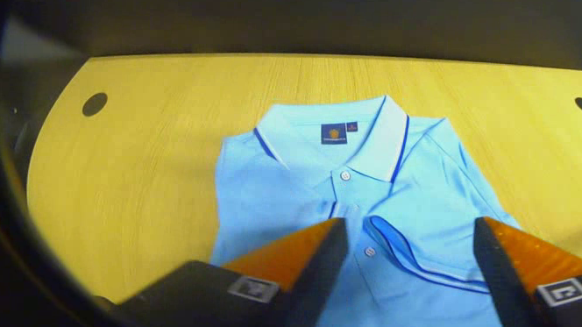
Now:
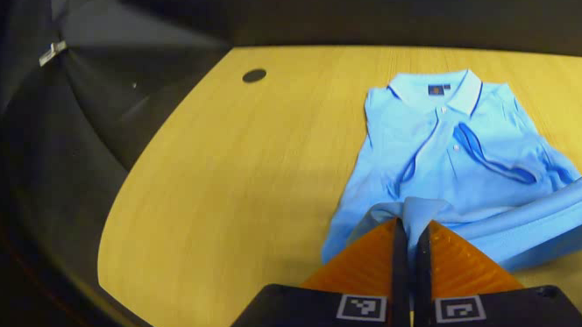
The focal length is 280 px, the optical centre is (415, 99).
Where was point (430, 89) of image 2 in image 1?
[325, 133]
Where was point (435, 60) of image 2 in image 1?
[336, 75]
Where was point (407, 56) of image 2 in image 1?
[294, 70]
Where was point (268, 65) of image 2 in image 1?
[114, 87]
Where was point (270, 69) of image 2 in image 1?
[113, 94]
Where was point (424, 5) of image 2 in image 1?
out of view
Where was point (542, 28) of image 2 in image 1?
[494, 29]
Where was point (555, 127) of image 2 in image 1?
[522, 188]
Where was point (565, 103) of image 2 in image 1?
[530, 142]
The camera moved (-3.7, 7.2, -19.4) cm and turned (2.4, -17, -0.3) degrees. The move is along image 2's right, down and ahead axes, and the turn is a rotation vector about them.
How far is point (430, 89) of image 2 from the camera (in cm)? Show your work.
Match in image 1: (325, 133)
Lens distortion: too large to triangulate
Estimated depth ≈ 48.4 cm
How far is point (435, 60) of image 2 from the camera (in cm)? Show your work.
Match in image 1: (336, 75)
Lens distortion: too large to triangulate
Estimated depth ≈ 58.8 cm
